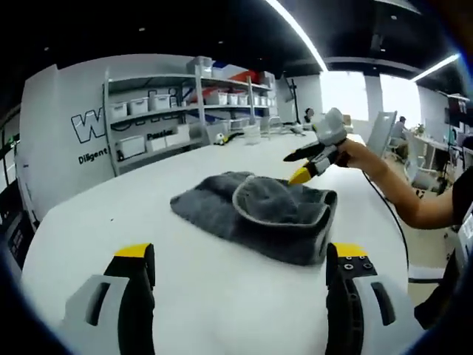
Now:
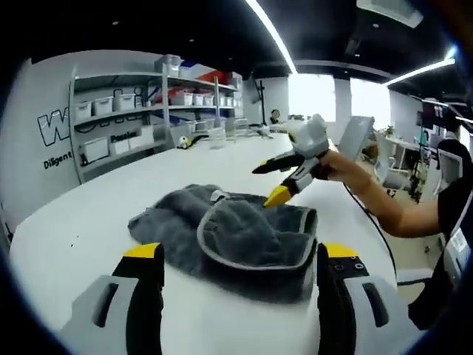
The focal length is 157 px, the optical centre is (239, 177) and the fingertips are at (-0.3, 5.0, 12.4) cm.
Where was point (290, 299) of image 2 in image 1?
[304, 259]
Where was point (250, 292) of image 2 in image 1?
[270, 249]
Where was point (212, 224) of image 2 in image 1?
[245, 191]
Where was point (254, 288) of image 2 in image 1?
[274, 246]
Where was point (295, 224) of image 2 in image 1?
[316, 201]
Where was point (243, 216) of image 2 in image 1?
[270, 188]
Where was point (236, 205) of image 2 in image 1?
[265, 181]
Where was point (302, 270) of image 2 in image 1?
[316, 230]
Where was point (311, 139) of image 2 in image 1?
[330, 129]
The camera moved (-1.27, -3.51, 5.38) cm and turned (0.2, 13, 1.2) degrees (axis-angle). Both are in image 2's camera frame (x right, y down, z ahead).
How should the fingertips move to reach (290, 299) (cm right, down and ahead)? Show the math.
Match in image 1: (304, 259)
Lens distortion: too large to triangulate
Depth by eye ~ 13.6 cm
Right of the camera ~ 6.1 cm
Down from the camera ~ 14.4 cm
Offset = (right, down, depth) - fingertips = (6.1, 14.4, 13.6) - (-0.3, 5.0, 12.4) = (6.4, 9.4, 1.2) cm
Between the fingers? no
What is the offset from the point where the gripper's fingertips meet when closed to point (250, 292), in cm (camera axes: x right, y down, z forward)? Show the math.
Match in image 1: (270, 249)
Lens distortion: too large to triangulate
Depth by eye ~ 15.3 cm
Right of the camera ~ 1.3 cm
Down from the camera ~ 14.1 cm
Offset = (right, down, depth) - fingertips = (1.3, 14.1, 15.3) - (-0.3, 5.0, 12.4) = (1.6, 9.1, 2.9) cm
Between the fingers? no
